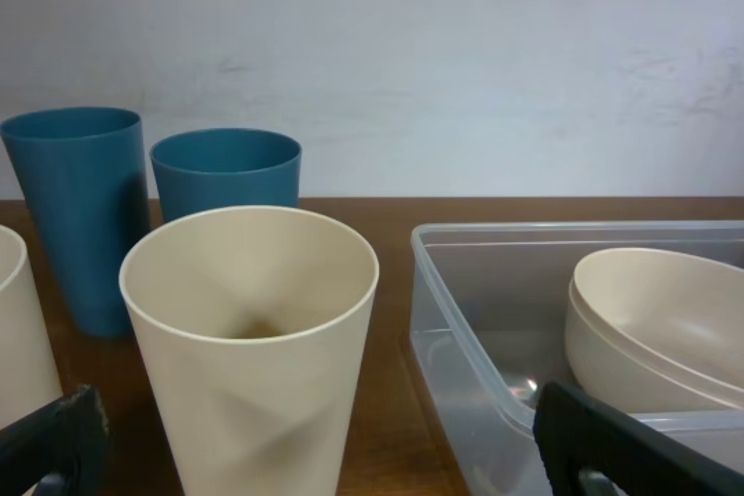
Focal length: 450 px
Input: Relative to the blue cup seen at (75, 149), is the camera's pointing error a rightward one? Return JSON.
Output: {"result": "yes"}
Input: Would pulling the blue cup to the right bring it closer to the centre of the photo? Return JSON.
Output: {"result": "yes"}
